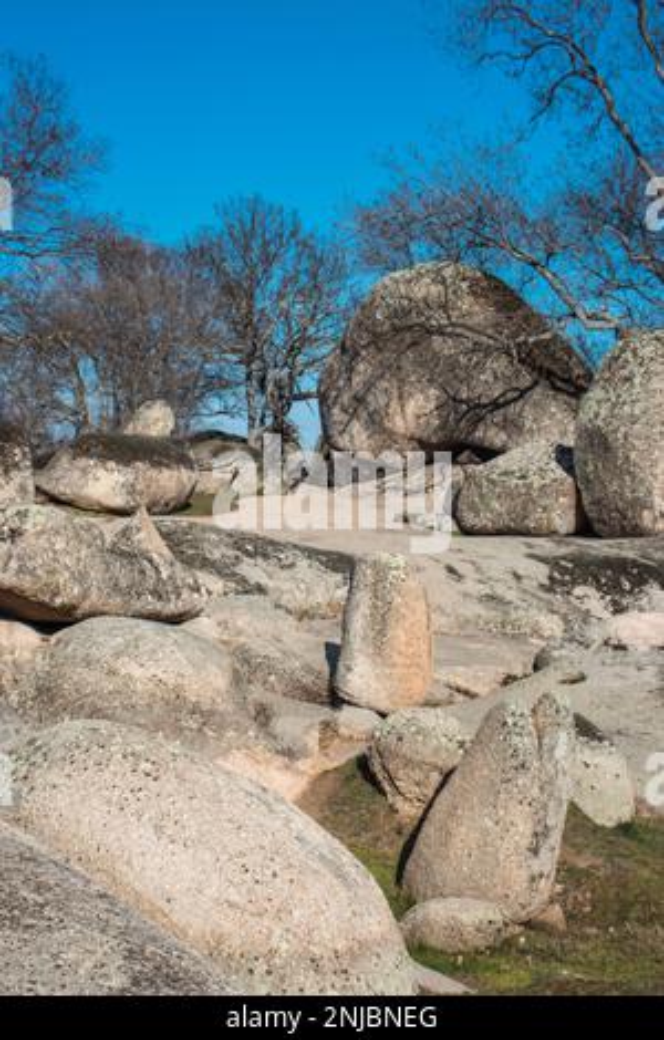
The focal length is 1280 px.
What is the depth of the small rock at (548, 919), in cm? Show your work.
Edges: (530, 923), (566, 923)
Actual span ≈ 20.1 cm
Apparent span = 566 - 530 = 36 px
Distance = focal length · actual span / apparent span = 1280 · 20.1 / 36 = 714.7 cm
